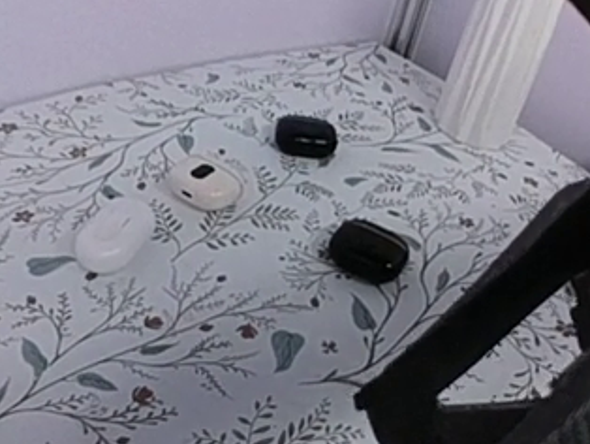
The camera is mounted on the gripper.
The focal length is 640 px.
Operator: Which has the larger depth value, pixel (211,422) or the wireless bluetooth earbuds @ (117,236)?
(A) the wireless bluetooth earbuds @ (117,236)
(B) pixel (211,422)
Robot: A
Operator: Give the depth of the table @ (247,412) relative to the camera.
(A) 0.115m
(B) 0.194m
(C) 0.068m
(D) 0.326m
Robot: D
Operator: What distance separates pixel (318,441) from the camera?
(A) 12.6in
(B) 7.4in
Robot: A
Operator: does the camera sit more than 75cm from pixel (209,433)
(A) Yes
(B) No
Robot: B
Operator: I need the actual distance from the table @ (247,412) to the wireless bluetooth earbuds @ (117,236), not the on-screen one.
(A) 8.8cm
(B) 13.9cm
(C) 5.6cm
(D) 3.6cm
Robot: B
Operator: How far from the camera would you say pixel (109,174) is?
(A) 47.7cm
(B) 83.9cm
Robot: A
